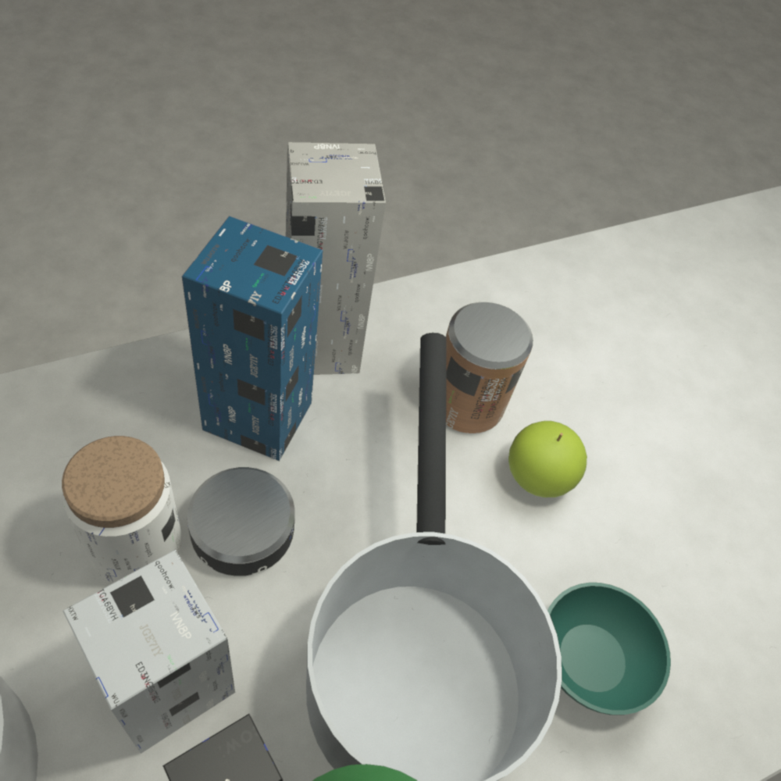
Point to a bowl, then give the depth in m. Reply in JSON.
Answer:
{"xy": [609, 649], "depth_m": 0.624}

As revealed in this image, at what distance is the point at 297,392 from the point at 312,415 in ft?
0.228

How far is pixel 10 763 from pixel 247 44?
209.6 centimetres

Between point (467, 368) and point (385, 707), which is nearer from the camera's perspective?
point (385, 707)

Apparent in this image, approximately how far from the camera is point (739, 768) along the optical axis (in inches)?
23.10

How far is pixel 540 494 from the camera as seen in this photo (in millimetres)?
676

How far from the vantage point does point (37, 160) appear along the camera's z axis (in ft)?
5.926

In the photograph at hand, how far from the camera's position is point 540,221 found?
190.2 cm

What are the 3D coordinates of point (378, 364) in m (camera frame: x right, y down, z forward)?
(-0.012, -0.026, 0.767)

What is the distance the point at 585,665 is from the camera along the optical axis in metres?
0.614

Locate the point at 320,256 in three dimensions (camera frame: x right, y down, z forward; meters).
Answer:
(-0.051, -0.098, 0.570)

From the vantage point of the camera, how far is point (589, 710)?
598 mm

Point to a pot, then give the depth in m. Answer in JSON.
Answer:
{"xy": [431, 640], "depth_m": 0.610}

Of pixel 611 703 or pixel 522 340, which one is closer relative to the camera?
pixel 611 703

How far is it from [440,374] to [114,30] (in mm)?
1979

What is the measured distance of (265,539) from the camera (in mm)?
609

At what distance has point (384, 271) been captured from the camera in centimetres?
173.8

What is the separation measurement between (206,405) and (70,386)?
144 millimetres

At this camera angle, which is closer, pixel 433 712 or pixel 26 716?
pixel 26 716
